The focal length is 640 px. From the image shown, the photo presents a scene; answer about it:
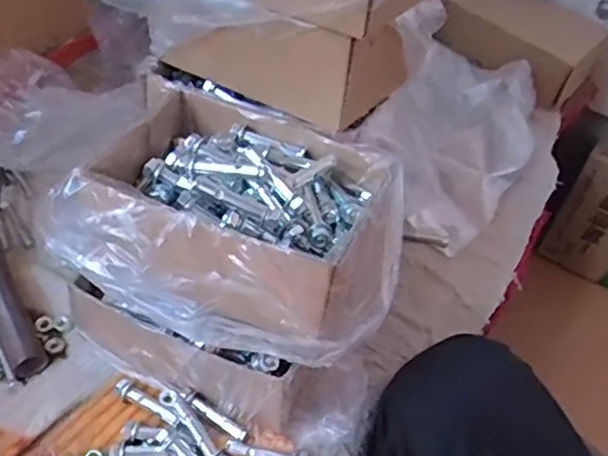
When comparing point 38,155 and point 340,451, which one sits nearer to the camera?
point 340,451

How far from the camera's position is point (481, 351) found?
1.488 ft

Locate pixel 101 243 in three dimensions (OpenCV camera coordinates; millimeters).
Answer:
(-117, 9, 371)

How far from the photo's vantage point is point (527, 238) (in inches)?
25.90

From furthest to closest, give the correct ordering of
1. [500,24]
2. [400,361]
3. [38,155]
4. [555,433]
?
[500,24] → [38,155] → [400,361] → [555,433]

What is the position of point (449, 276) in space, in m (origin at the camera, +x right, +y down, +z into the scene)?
(0.133, 0.044, 0.585)

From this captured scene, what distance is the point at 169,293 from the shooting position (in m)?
0.367

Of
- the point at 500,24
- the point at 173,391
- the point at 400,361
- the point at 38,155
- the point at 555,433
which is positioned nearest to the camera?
the point at 555,433

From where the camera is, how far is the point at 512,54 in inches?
31.71

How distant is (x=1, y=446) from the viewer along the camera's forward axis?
0.427 m

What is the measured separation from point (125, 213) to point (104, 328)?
0.381 ft

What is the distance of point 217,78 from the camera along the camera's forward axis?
485mm

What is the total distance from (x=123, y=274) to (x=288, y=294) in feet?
0.311

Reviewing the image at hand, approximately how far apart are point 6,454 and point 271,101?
302 mm

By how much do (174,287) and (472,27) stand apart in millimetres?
593

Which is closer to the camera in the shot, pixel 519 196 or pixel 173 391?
pixel 173 391

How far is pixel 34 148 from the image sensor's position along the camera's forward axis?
620mm

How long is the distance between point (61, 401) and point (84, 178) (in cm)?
17.2

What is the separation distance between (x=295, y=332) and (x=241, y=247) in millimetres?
62

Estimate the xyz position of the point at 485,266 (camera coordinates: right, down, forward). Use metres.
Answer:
(0.173, 0.037, 0.610)

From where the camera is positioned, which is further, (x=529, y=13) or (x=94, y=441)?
(x=529, y=13)

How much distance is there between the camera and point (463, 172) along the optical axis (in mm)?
661

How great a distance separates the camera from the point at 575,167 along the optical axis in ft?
3.148
